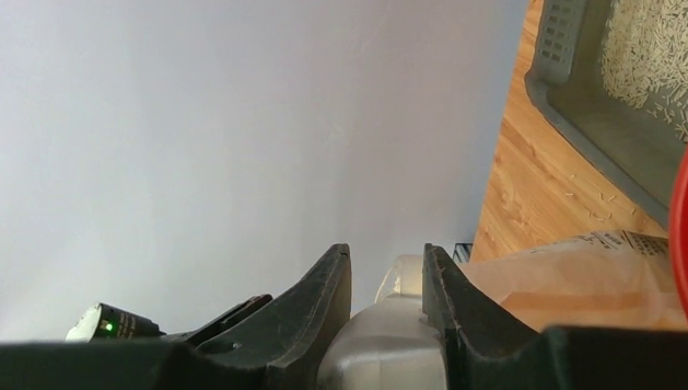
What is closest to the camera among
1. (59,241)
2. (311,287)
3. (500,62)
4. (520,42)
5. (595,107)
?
(311,287)

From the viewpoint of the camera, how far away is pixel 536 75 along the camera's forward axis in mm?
427

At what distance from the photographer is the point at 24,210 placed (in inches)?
30.51

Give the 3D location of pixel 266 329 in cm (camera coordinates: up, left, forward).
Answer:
(-2.3, 1.3, 8.1)

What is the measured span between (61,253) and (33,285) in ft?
0.291

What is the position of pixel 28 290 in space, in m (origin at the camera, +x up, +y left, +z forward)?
(-0.164, 0.537, 0.848)

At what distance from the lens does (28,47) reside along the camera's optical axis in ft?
2.161

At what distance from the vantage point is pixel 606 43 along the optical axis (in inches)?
16.90

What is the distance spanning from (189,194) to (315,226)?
0.690 feet

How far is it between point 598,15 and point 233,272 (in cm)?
69.0

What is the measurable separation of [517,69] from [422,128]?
17.4 cm

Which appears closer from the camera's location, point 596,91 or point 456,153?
point 596,91

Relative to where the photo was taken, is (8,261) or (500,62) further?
(8,261)

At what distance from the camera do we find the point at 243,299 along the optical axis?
2.906ft

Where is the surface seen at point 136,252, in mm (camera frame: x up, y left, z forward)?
(-97, 348, 823)

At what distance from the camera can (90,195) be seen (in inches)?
30.23

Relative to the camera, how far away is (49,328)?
35.12 inches

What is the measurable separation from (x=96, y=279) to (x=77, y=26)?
0.425 metres

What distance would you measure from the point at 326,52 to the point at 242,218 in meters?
0.310

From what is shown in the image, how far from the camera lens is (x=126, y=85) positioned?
2.265 ft

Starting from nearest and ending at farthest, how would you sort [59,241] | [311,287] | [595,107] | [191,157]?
1. [311,287]
2. [595,107]
3. [191,157]
4. [59,241]

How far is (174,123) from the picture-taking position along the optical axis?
2.362 feet

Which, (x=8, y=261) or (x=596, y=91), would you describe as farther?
(x=8, y=261)
